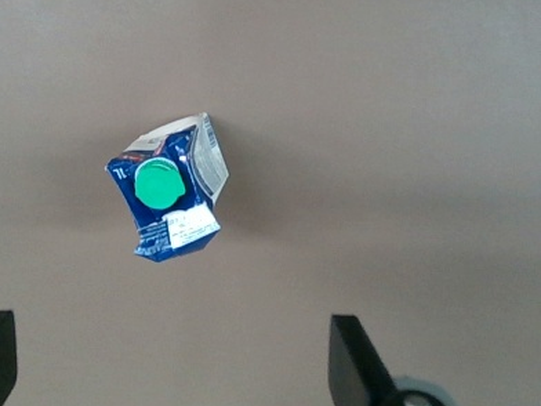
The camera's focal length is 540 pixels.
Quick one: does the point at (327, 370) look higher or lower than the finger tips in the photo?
The point at (327, 370) is lower in the photo.
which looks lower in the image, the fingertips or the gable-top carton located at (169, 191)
The fingertips are lower in the image.
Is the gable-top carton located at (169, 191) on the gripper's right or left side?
My answer: left.
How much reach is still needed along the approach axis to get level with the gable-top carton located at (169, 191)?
Roughly 0.190 m.
